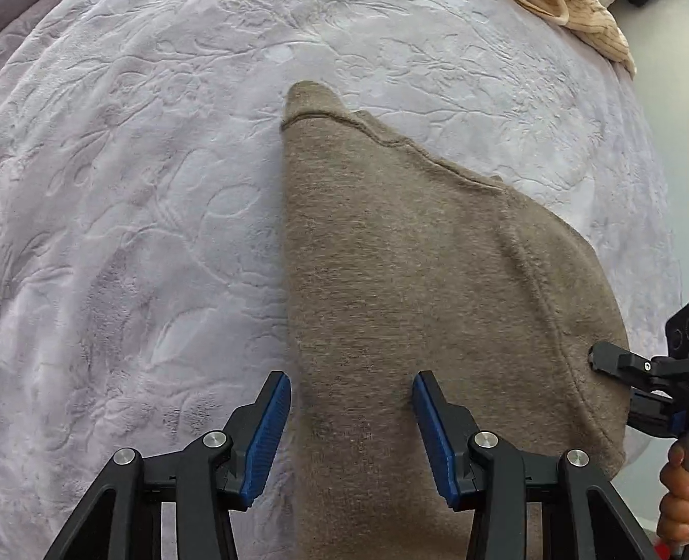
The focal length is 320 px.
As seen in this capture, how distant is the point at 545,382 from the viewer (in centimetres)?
14.3

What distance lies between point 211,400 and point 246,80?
18.1cm

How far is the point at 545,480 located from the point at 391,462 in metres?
0.07

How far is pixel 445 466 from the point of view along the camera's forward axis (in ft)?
0.23

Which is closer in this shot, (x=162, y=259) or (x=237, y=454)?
(x=237, y=454)

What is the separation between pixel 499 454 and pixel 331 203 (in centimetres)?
11.9

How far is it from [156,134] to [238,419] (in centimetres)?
15.3

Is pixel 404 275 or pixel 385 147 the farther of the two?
pixel 385 147

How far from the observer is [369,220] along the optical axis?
0.470ft

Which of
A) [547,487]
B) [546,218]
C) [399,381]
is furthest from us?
[546,218]

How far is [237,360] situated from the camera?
0.467ft

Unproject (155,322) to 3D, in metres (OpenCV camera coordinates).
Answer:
(-0.092, 0.020, 0.133)

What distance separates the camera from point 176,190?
142 mm

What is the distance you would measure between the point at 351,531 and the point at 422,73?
0.29 meters

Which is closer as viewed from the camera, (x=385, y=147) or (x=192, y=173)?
(x=192, y=173)

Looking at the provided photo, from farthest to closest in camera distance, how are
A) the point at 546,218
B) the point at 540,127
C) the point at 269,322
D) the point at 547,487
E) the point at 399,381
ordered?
the point at 540,127 > the point at 546,218 > the point at 269,322 > the point at 399,381 > the point at 547,487

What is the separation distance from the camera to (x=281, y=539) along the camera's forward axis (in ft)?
0.42

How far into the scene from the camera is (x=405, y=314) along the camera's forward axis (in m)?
0.13

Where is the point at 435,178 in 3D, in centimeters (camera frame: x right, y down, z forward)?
(5.3, -6.0, 17.2)

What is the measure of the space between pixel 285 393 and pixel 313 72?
0.19 m

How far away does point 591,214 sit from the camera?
25.1 centimetres

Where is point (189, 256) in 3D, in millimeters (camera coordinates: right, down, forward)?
(-76, -12, 142)

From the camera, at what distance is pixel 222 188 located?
15.0 cm
